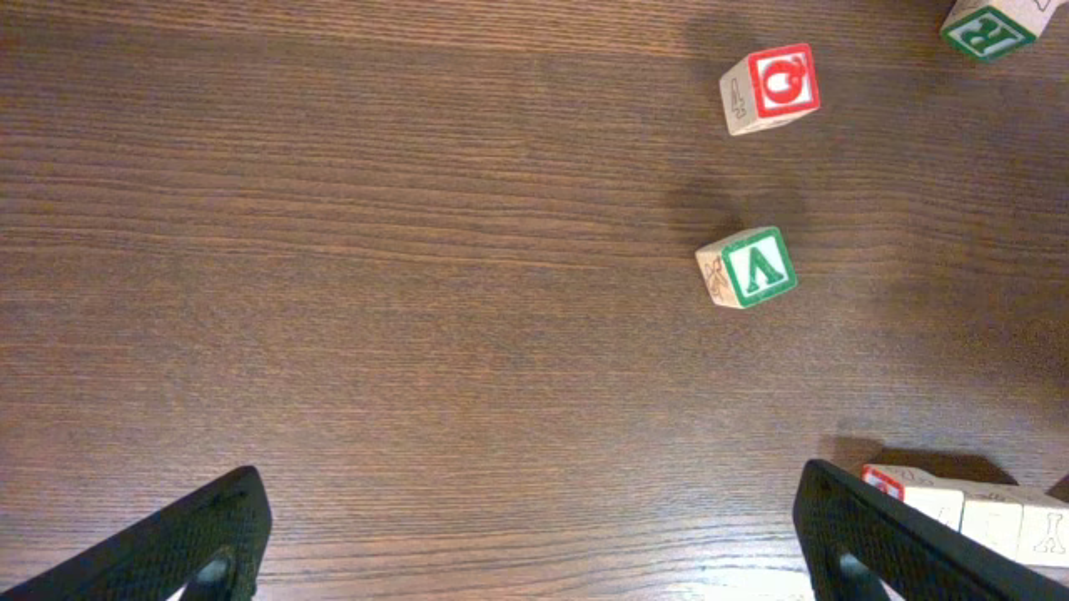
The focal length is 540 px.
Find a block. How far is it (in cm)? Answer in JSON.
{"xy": [770, 92], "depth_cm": 24.1}
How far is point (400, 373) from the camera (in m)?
0.266
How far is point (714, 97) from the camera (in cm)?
27.2
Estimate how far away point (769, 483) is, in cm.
28.3
